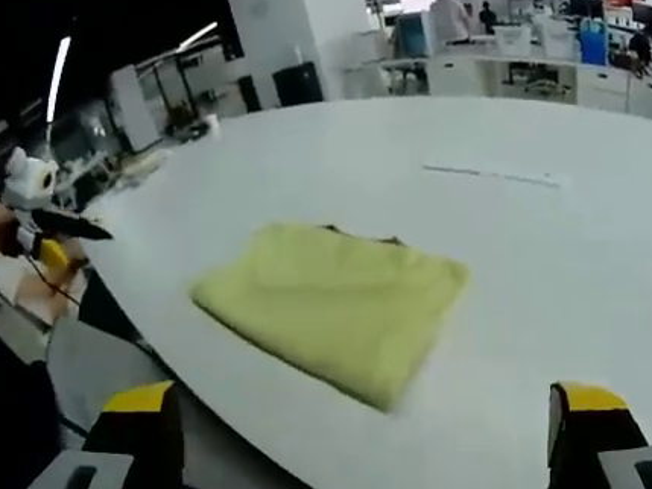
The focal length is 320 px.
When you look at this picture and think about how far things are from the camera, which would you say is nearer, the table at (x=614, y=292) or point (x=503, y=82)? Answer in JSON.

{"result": "table at (x=614, y=292)"}

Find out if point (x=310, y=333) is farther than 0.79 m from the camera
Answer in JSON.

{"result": false}

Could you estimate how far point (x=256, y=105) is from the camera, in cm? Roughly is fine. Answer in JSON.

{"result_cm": 358}

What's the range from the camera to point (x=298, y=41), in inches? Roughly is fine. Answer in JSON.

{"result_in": 104}

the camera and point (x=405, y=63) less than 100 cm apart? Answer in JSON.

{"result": false}

